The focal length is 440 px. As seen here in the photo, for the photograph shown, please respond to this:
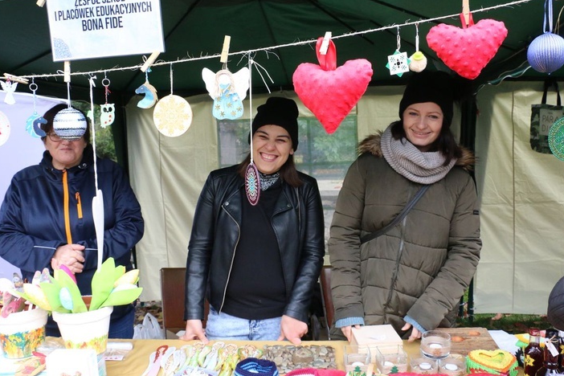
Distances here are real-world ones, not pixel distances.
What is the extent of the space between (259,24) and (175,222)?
2057 millimetres

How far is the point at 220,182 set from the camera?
1.98 metres

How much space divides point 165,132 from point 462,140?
240cm

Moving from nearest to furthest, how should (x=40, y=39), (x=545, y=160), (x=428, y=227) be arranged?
(x=428, y=227), (x=40, y=39), (x=545, y=160)

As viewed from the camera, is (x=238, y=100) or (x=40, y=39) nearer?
(x=238, y=100)

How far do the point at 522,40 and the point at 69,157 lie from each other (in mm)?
2249

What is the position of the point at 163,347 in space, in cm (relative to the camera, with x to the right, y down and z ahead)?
(-43, 58, 160)

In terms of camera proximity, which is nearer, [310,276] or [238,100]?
[238,100]

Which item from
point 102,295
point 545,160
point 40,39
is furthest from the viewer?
point 545,160

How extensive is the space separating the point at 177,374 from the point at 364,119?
2.82m

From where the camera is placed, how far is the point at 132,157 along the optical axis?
399 cm

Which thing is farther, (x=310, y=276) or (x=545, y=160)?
(x=545, y=160)

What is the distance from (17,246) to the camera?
77.7 inches

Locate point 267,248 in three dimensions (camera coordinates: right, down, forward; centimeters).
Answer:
(-6, 27, 193)

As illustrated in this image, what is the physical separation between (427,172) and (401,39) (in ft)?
4.01

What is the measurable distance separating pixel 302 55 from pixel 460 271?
199 cm

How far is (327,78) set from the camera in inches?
50.1

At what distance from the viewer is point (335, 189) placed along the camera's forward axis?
391 cm

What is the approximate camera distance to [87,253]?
6.54ft

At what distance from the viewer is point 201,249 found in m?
1.94

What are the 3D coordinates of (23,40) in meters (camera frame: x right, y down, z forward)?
(-1.44, -0.82, 2.45)

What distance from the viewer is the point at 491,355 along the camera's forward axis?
4.58ft

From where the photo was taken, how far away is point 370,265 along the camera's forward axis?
1749 mm
